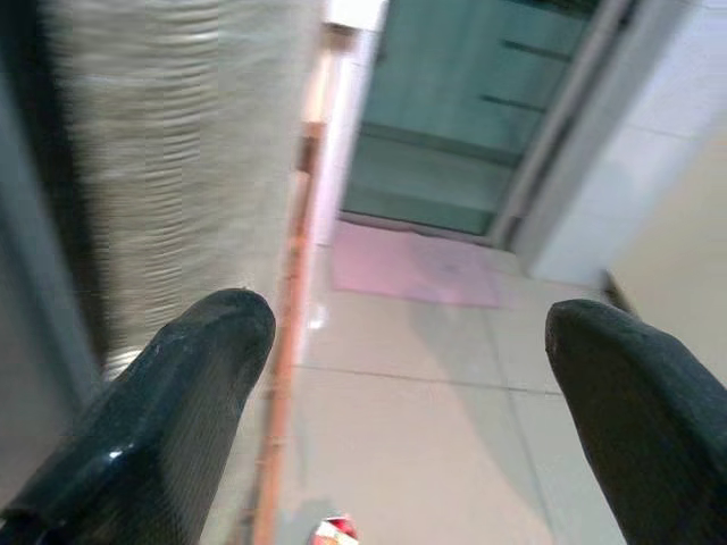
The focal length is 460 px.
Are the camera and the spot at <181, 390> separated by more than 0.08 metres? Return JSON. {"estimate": false}
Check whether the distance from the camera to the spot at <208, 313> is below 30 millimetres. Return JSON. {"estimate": false}
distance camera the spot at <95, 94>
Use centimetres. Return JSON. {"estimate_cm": 8.0}
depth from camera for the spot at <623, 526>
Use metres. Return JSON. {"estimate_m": 0.073}
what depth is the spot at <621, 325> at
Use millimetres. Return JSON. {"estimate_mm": 79}
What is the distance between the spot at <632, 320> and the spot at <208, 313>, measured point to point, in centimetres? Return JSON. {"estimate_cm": 7.4}
